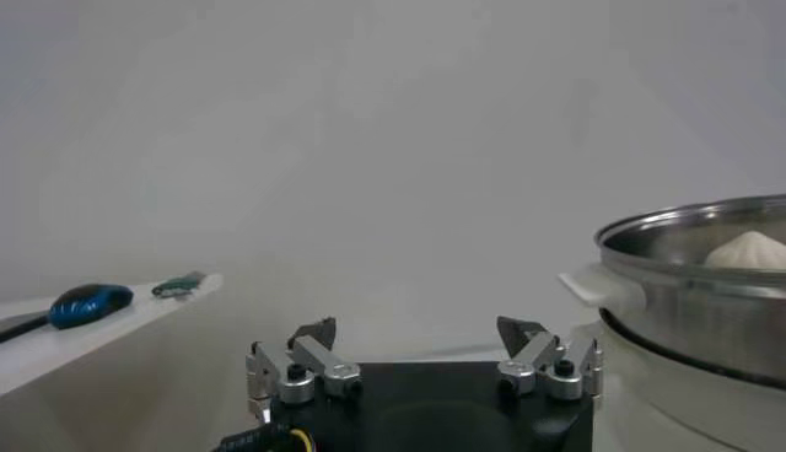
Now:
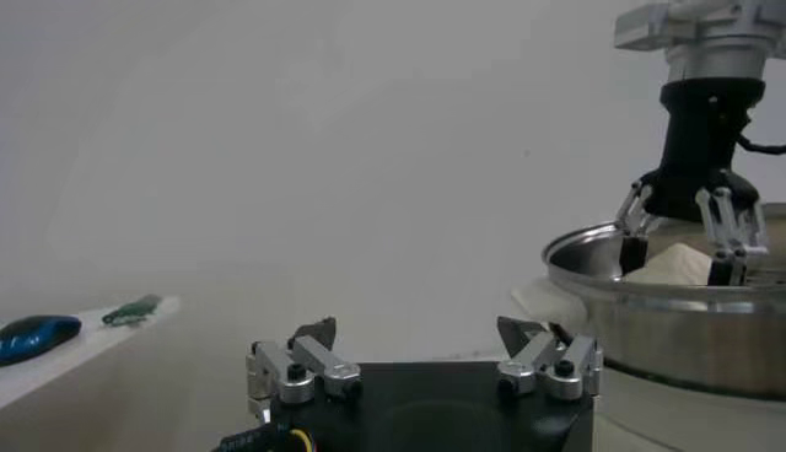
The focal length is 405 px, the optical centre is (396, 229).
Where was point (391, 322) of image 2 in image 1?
[428, 307]
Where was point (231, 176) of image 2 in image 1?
[273, 156]
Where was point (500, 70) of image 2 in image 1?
[551, 47]
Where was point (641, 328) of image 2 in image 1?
[711, 316]
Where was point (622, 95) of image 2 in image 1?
[685, 72]
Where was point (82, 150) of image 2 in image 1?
[135, 130]
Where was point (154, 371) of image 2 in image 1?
[197, 345]
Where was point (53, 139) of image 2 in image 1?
[109, 119]
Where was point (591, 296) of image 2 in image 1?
[652, 281]
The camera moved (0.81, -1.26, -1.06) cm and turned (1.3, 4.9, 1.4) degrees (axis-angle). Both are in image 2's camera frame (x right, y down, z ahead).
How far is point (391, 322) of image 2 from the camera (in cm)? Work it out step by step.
Same point in image 1: (428, 307)
Lens distortion: small
Without the rotation = (428, 307) rotated by (-1.3, -4.9, -1.4) degrees = (395, 316)
Parallax in y = 316 − 322 = -6 px, too small to triangulate
Depth by eye ≈ 69.3 cm
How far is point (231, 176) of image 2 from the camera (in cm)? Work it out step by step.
Same point in image 1: (273, 156)
Lens distortion: small
Without the rotation = (273, 156) rotated by (-1.3, -4.9, -1.4) degrees = (233, 167)
Parallax in y = 167 − 176 = -9 px, too small to triangulate
Depth by eye ≈ 65.0 cm
